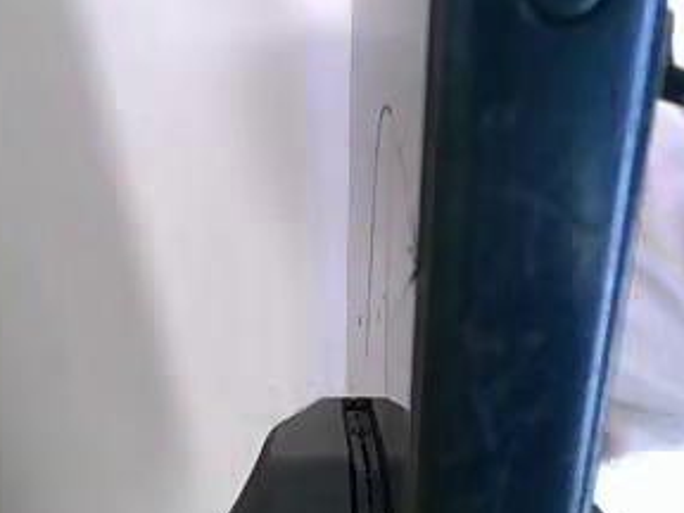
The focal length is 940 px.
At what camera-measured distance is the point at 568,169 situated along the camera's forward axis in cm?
5.7

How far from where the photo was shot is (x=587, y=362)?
5.7cm

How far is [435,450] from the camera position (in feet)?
0.181

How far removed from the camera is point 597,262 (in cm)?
5.7

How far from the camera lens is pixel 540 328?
5.7 centimetres

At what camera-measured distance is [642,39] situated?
0.057 metres

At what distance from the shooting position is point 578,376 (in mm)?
56

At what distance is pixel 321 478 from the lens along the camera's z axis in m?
0.074

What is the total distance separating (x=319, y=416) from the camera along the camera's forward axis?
83 mm
